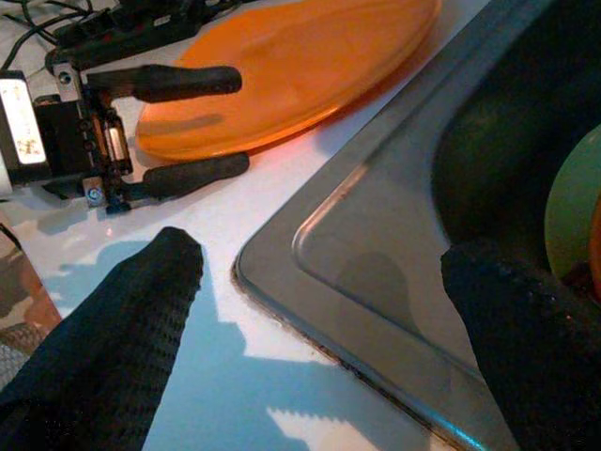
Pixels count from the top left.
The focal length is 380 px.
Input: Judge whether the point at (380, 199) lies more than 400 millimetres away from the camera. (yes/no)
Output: No.
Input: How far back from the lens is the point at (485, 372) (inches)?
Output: 3.2 inches.
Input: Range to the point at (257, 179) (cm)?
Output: 23.0 centimetres.
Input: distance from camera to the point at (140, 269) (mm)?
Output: 76 millimetres.
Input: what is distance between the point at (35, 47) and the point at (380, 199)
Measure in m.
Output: 0.625 metres.
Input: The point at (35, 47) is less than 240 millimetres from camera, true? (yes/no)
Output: No.
